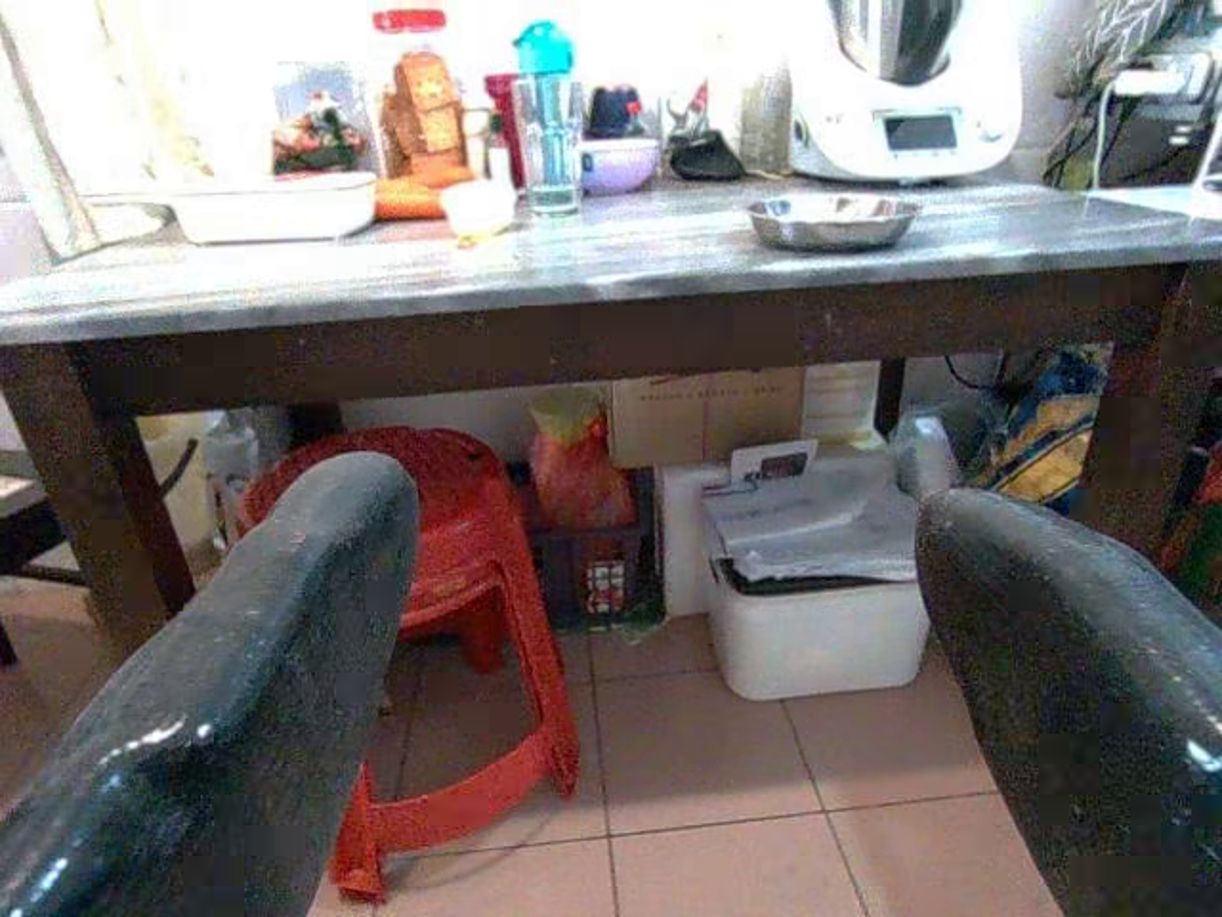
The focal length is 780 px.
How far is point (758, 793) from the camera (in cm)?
102.4
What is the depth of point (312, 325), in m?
0.64
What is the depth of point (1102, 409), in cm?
82.3
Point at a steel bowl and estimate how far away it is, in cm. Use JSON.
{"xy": [837, 224], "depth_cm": 65.1}
